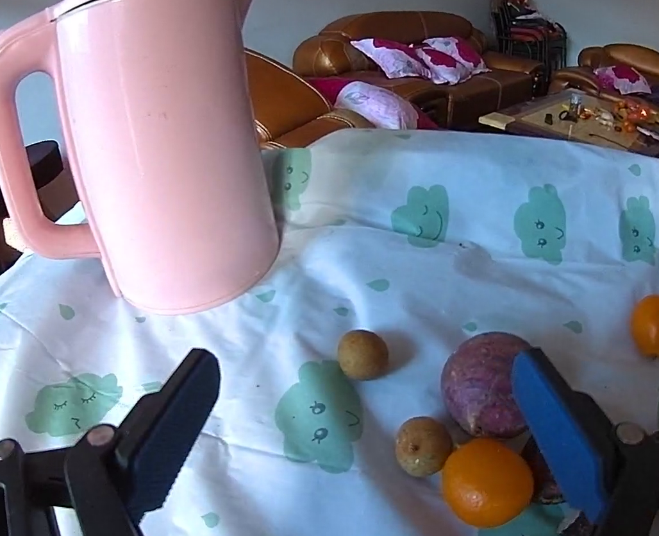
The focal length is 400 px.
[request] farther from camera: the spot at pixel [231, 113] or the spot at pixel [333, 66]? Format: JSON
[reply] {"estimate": "spot at pixel [333, 66]"}
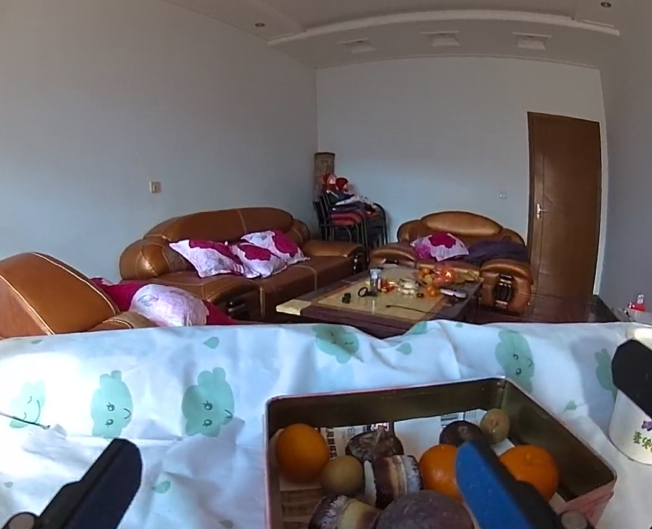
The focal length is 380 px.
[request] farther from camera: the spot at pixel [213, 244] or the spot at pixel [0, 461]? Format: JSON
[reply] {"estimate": "spot at pixel [213, 244]"}
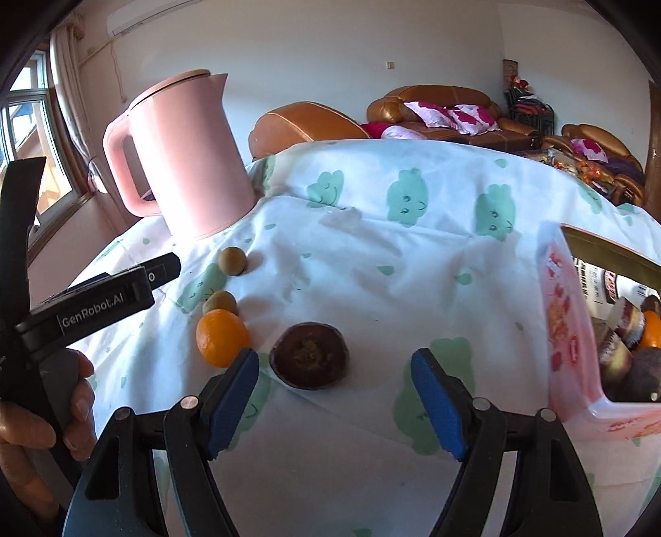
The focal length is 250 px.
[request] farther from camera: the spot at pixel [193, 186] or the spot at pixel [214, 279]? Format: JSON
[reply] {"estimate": "spot at pixel [193, 186]"}
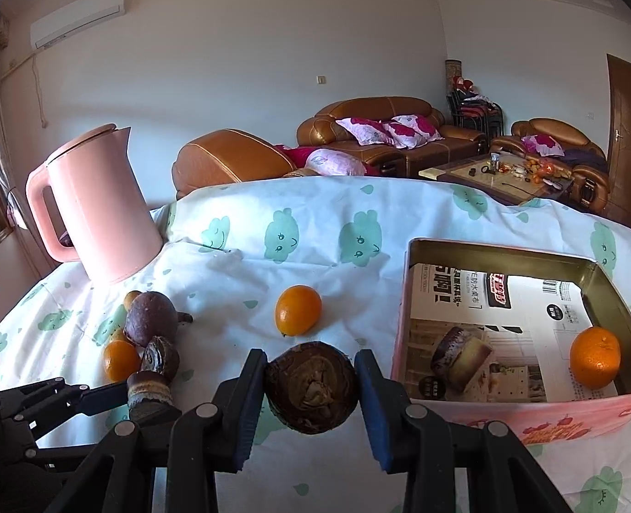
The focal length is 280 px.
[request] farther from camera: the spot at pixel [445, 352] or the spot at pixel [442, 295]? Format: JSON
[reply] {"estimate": "spot at pixel [442, 295]"}
